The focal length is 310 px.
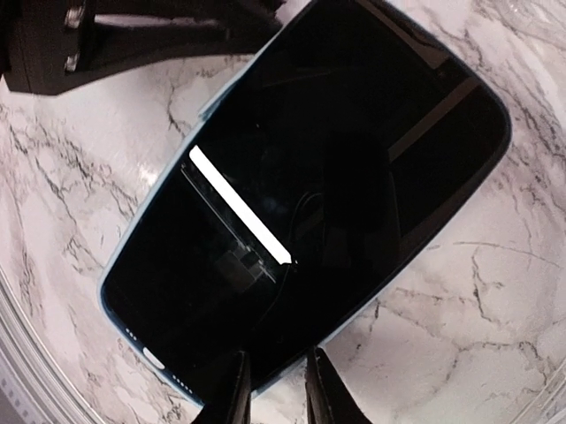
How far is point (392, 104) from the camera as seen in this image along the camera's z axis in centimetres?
7.4

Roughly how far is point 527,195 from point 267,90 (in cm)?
10.0

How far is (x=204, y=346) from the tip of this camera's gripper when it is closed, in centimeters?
2.6

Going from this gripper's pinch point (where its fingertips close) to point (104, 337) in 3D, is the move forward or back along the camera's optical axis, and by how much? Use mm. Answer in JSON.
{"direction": "forward", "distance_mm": 28}

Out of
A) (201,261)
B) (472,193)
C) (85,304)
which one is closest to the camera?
(472,193)

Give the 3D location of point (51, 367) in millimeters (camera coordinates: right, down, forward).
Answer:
(-138, 97, 135)

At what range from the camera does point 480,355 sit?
92mm

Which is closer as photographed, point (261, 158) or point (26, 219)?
point (261, 158)

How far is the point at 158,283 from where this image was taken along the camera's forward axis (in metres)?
0.10

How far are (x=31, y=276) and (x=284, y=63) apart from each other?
0.552 ft

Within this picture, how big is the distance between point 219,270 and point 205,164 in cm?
3.2

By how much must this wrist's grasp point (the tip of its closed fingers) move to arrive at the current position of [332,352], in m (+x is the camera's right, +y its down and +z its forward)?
(0.020, 0.000, 0.009)

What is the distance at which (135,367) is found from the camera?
0.12 m

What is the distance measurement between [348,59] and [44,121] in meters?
0.15

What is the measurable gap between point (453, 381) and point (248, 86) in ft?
0.43

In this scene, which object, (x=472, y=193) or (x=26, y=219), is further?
(x=26, y=219)

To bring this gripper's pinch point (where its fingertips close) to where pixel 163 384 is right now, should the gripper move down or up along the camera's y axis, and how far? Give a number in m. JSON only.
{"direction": "down", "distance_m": 0.028}

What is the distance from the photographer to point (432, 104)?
0.07 metres

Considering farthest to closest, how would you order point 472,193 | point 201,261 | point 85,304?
point 85,304, point 201,261, point 472,193

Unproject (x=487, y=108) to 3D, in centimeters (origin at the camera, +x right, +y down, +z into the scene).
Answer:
(5.8, -2.8, 6.7)

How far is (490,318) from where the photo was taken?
3.58 inches

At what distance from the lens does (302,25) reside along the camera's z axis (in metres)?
0.08

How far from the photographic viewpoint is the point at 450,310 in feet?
0.31

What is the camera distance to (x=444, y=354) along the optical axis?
0.10 metres

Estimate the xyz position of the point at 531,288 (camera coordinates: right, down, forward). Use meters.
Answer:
(0.099, 0.031, 0.087)

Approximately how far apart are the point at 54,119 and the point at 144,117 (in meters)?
0.06
